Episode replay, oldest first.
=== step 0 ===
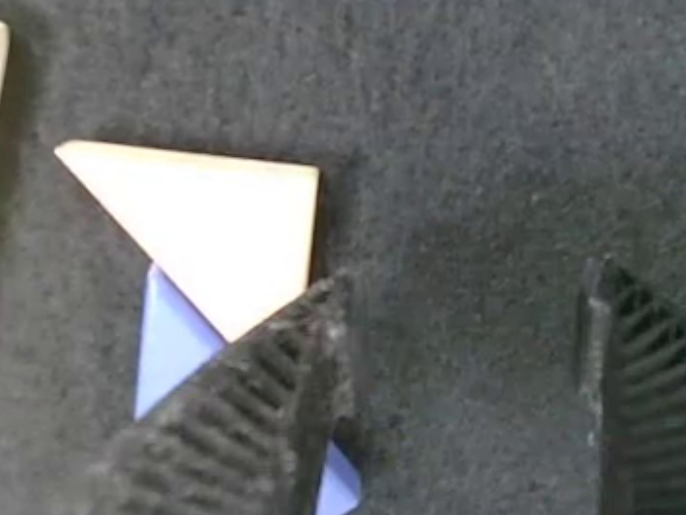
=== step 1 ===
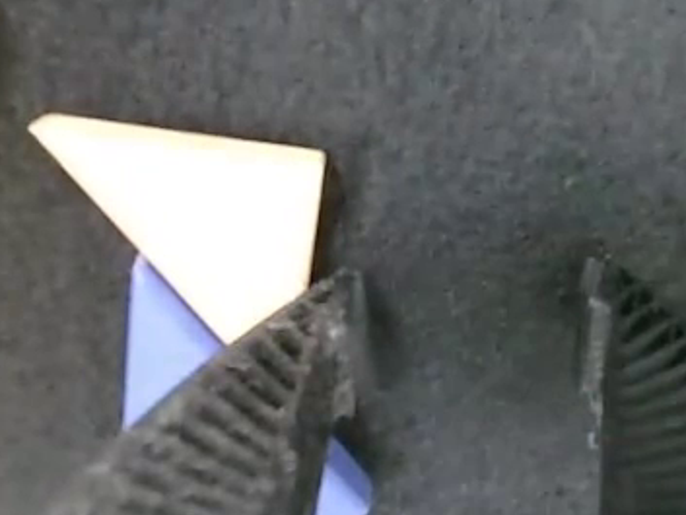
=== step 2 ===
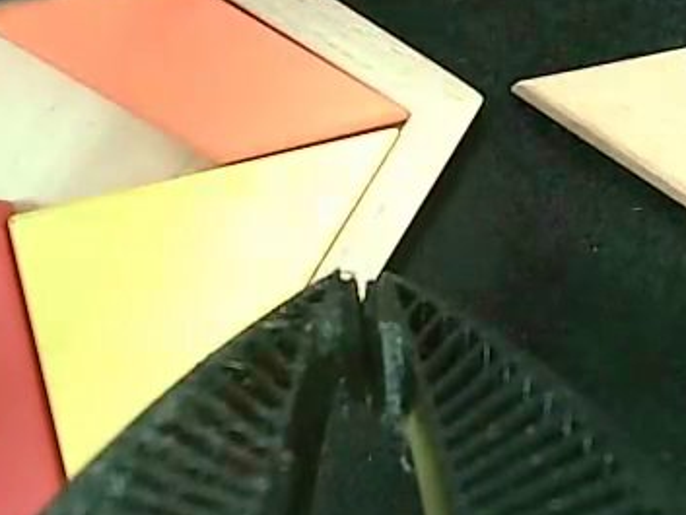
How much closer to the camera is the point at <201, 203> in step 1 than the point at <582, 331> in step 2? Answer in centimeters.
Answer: 5.6
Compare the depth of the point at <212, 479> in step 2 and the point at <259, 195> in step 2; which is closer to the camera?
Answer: point at <212, 479> in step 2
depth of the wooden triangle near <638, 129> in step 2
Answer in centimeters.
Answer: 16.2
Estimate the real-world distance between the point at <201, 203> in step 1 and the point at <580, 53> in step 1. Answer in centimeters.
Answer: 5.2
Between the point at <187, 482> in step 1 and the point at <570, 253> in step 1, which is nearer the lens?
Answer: point at <187, 482> in step 1
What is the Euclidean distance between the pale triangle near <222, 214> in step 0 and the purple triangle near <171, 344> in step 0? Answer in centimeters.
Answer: 2.1
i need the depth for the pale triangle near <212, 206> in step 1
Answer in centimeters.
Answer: 11.4
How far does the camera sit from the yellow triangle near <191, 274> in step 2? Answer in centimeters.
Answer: 16.1
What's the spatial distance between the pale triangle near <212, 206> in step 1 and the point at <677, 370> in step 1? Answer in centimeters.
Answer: 6.0
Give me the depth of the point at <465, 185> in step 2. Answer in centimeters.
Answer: 16.8
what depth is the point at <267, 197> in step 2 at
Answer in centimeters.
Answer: 16.2
